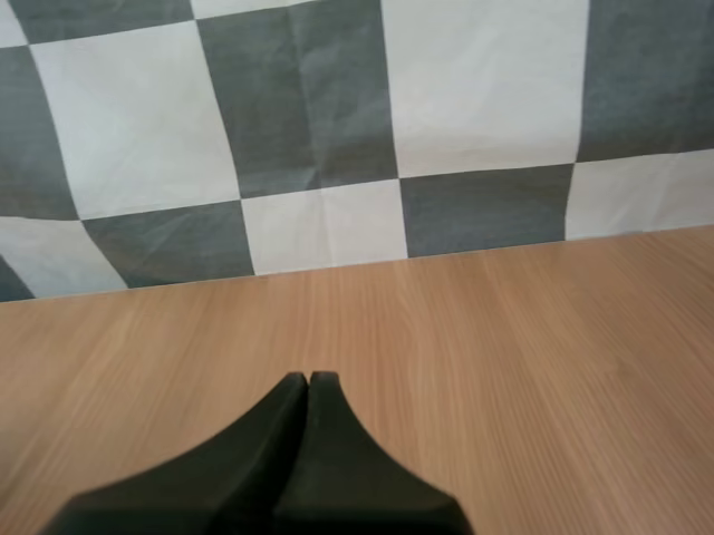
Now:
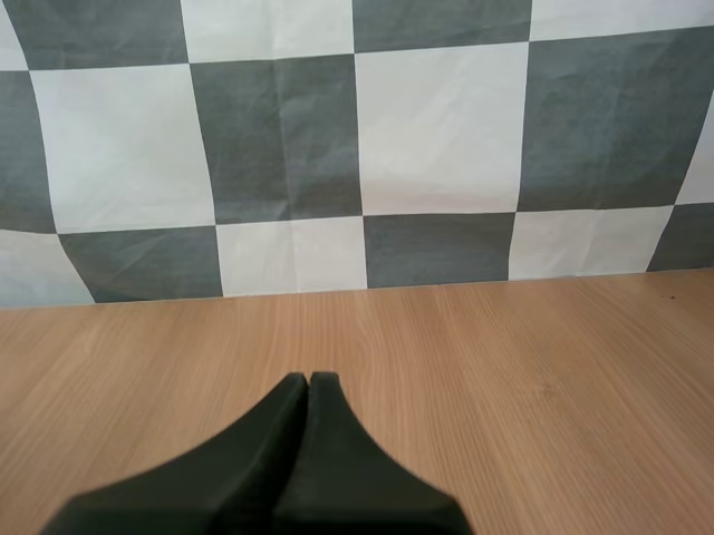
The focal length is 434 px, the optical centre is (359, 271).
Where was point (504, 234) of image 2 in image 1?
[561, 189]
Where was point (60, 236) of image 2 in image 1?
[84, 222]
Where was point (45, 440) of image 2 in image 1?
[85, 439]
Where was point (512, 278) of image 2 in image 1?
[570, 237]
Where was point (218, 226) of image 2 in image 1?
[243, 201]
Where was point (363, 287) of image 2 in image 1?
[403, 256]
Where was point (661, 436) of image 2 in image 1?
out of view
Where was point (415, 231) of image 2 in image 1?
[458, 192]
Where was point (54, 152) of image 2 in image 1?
[66, 133]
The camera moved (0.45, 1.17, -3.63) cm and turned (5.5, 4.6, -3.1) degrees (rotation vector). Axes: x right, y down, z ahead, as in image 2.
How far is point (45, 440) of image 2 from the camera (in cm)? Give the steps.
Match in image 1: (85, 439)
Lens distortion: small
Corrected for the turn = (85, 439) rotated by (-5.5, -4.6, 3.1) degrees = (9, 483)
Shift in y = 483 − 440 = 43 px
Pixels from centre = 483 − 271 = 212 px
Depth = (focal length × move down − pixels from centre × move ahead) ÷ shift = (434 × 1.17 − 212 × (-3.63)) ÷ 43 = (507.78 − (-769.56)) ÷ 43 = 1277.34 ÷ 43 = 29.7 cm
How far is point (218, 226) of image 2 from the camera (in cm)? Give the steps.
Match in image 1: (243, 201)
Lens distortion: small
Corrected for the turn = (243, 201) rotated by (-5.5, -4.6, 3.1) degrees = (209, 235)
Shift in x = 209 − 218 = -9 px, too small to triangulate
Depth by eye ≈ 45.3 cm
